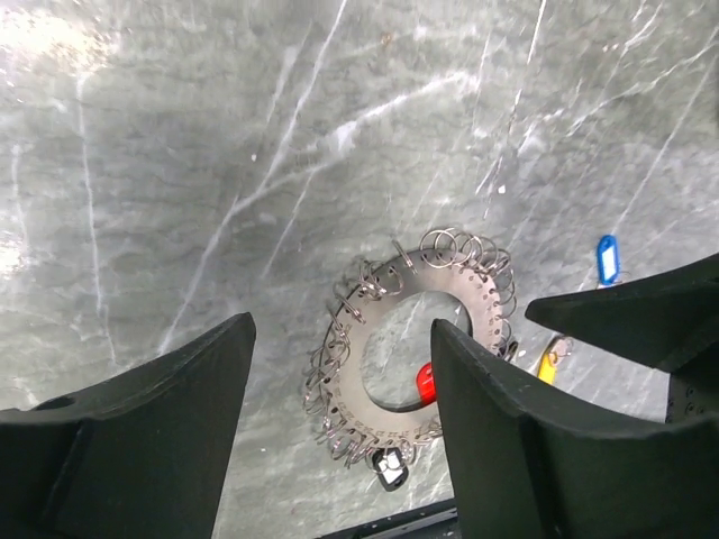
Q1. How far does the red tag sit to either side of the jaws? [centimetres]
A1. It's 5.0 cm right.

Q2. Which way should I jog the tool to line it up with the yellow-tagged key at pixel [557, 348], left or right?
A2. My answer: right.

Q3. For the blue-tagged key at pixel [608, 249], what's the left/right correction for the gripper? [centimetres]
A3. About 21.2 cm right, I think.

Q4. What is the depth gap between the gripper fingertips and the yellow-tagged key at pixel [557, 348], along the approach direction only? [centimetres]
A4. 10.7 cm along the approach axis.

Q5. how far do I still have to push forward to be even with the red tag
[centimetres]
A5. The red tag is 5.4 cm ahead.

